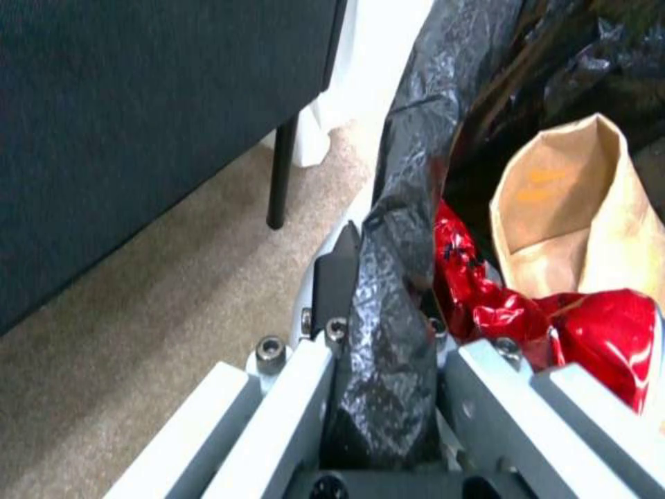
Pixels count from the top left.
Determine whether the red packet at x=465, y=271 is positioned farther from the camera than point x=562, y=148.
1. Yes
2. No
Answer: 2
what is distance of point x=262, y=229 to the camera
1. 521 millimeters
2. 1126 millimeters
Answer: 1
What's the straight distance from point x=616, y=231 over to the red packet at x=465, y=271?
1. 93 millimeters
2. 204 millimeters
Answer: 1
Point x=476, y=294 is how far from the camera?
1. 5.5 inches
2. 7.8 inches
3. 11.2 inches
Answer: 1
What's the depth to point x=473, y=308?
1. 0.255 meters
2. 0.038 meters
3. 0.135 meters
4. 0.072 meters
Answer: 3
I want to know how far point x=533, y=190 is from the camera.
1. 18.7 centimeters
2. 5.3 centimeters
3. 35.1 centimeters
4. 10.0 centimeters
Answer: 1
